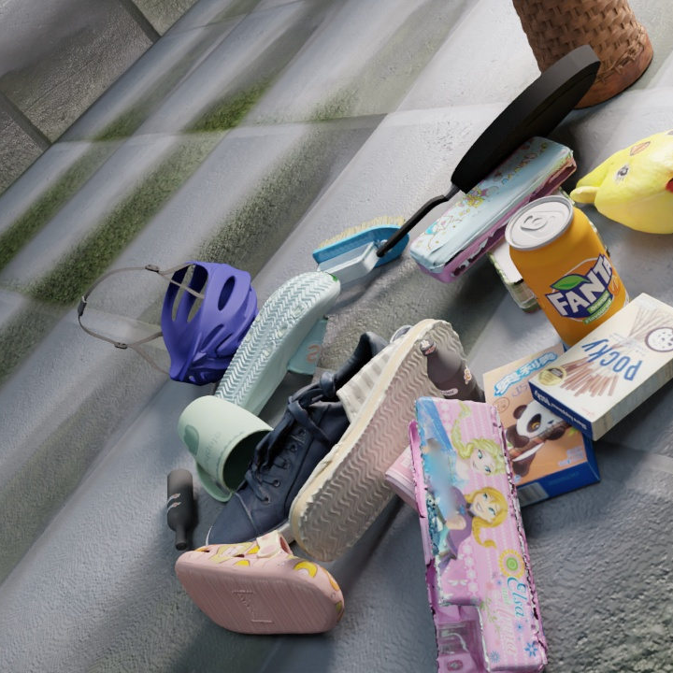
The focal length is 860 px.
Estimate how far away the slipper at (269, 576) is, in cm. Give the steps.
Edges: (179, 582), (337, 583)
Real span across the line of sight ≈ 15.0 cm
Span in the image = √((337 − 179)² + (583 − 582)²) = 158 px
Distance from the camera = focal length × real span ÷ span in the image = 860 × 15.0 ÷ 158 = 81.6 cm
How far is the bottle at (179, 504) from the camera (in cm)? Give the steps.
Edges: (181, 468), (181, 550)
Real span across the line of sight ≈ 9.5 cm
Span in the image = 550 − 468 = 82 px
Distance from the camera = focal length × real span ÷ span in the image = 860 × 9.5 ÷ 82 = 99.6 cm
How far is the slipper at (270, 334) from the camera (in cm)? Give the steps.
Edges: (324, 272), (247, 411)
Real span across the line of sight ≈ 19.6 cm
Span in the image = √((324 − 247)² + (411 − 272)²) = 159 px
Distance from the camera = focal length × real span ÷ span in the image = 860 × 19.6 ÷ 159 = 106.0 cm
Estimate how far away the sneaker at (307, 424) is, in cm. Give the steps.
Edges: (370, 332), (232, 543)
Real span across the line of sight ≈ 26.2 cm
Span in the image = √((370 − 232)² + (543 − 332)²) = 252 px
Distance from the camera = focal length × real span ÷ span in the image = 860 × 26.2 ÷ 252 = 89.4 cm
